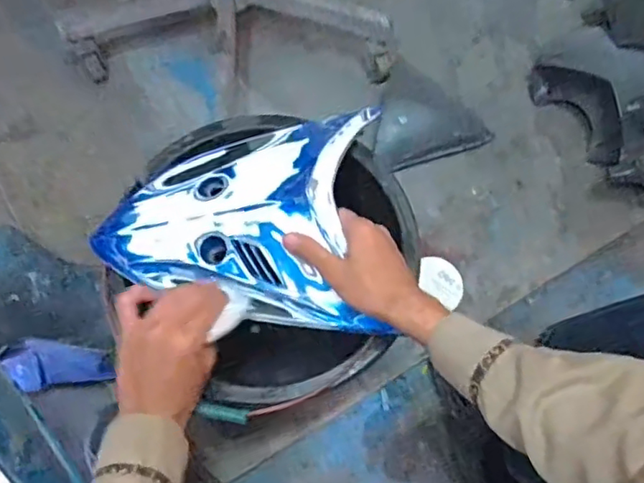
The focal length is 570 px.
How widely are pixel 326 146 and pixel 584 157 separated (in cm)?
54.3

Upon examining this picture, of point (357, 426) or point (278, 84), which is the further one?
point (278, 84)

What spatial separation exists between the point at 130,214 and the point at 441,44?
26.68 inches

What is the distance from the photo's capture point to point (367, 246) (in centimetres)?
52.8

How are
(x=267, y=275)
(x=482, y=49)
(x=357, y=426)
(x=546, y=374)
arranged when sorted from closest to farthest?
(x=546, y=374), (x=267, y=275), (x=357, y=426), (x=482, y=49)

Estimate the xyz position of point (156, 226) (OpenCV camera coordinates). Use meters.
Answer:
(-0.171, -0.011, 0.604)

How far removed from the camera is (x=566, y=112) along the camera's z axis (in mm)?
961

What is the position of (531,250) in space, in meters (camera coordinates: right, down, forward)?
(0.338, 0.019, 0.906)

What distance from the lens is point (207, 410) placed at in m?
0.54

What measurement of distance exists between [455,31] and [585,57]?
221 mm

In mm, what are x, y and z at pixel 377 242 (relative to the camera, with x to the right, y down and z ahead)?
(52, 4, 527)

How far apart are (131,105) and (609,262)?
32.53 inches

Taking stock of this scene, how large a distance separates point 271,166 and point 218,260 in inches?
4.49

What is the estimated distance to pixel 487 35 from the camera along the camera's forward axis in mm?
1031

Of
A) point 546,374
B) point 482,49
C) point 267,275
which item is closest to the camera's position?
point 546,374

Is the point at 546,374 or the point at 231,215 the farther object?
the point at 231,215

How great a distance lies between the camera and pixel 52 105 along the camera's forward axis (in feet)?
3.32

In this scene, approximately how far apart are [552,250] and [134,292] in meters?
0.67

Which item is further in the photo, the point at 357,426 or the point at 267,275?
the point at 357,426

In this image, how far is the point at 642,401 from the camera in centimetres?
36.2

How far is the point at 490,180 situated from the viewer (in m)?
0.92

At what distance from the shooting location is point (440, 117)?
917 mm

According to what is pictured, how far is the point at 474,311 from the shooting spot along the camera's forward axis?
0.85 meters
